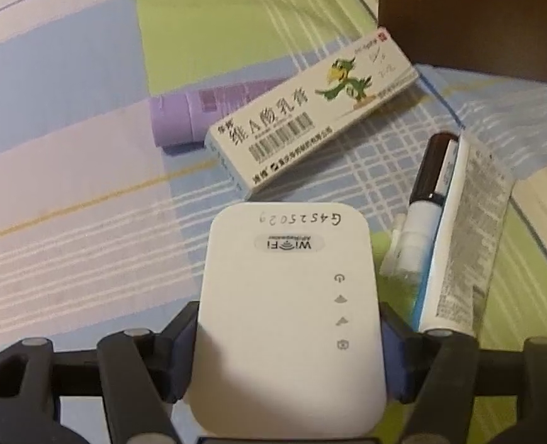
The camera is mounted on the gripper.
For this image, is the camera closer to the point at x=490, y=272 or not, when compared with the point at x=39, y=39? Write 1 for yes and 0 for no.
1
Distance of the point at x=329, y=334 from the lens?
135 mm
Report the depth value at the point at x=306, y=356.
131 mm
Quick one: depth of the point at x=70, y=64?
335 mm
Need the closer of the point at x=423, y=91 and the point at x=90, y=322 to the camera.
the point at x=90, y=322
